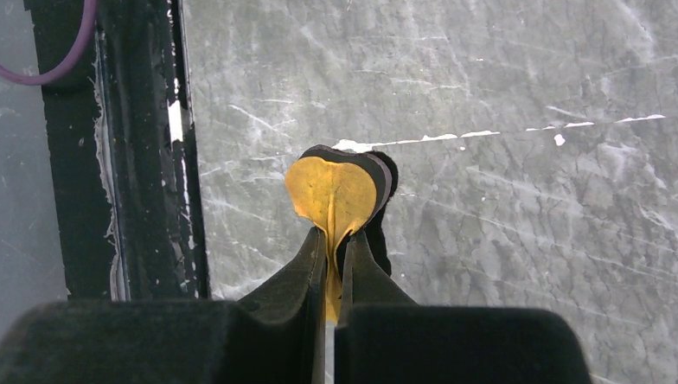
Quick one: the spot at (x=184, y=201) nearer the lens than the spot at (x=457, y=214)? Return a boolean.
false
Quick one: the spot at (x=14, y=50) nearer the lens than the spot at (x=534, y=261)? Return a boolean.
false
Quick one: the spot at (x=233, y=263) nearer the lens than the spot at (x=580, y=223)? Return a boolean.
false
Check: the spot at (x=655, y=162) nearer than 10 centimetres to camera? Return a boolean.
false
How far would I have to move to get from the spot at (x=457, y=214) to the spot at (x=233, y=263) in a straight line in centimetres? Just the number.
16.9
